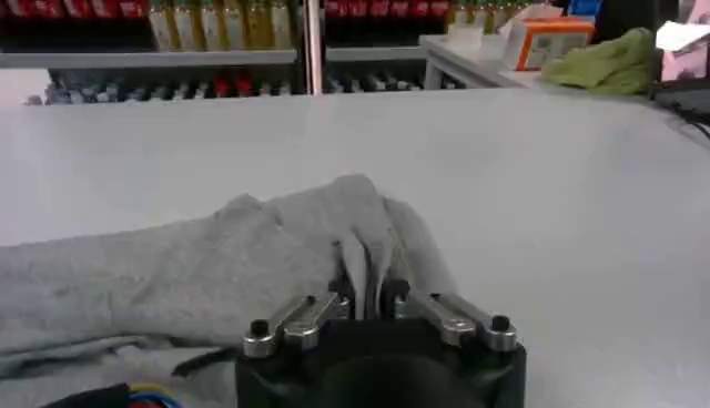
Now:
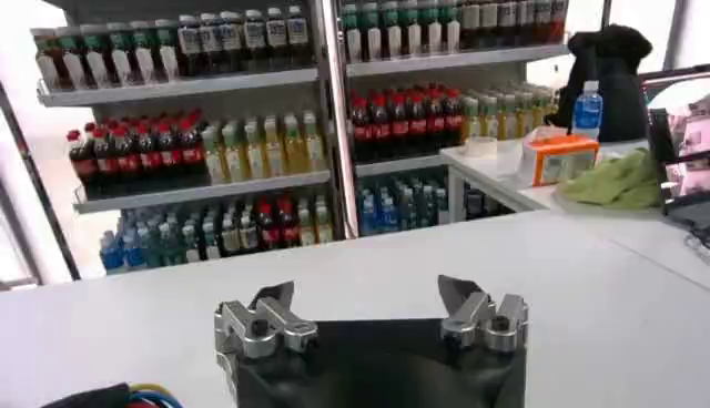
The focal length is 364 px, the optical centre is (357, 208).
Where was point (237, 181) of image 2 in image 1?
[189, 50]
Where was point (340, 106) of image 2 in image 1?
out of view
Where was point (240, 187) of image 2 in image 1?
[191, 59]
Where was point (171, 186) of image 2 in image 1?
[108, 47]
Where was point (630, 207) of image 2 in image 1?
[615, 92]
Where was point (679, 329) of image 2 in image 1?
[654, 187]
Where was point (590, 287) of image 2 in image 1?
[568, 150]
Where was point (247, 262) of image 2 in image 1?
[185, 104]
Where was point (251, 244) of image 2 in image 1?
hidden
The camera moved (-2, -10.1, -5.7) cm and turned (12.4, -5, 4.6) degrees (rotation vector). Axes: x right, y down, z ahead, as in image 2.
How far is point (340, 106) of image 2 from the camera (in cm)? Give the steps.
Match in image 1: out of view, so can't triangulate
Depth by eye ≈ 114.6 cm
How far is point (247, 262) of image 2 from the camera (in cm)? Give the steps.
Match in image 1: (185, 104)
Lens distortion: small
Without the rotation = (185, 104) rotated by (-12.4, 5, -4.6) degrees = (223, 199)
Disparity in y = 199 - 262 = -63 px
Pixels from centre = 199 - 208 = -9 px
Depth = (focal length · move down - pixels from centre · move ahead) / disparity = (364 · (-10.1) - (-9) · (-5.7)) / (-63) = (-3676.4 - 51.3) / (-63) = -3727.7 / (-63) = 59.2 cm
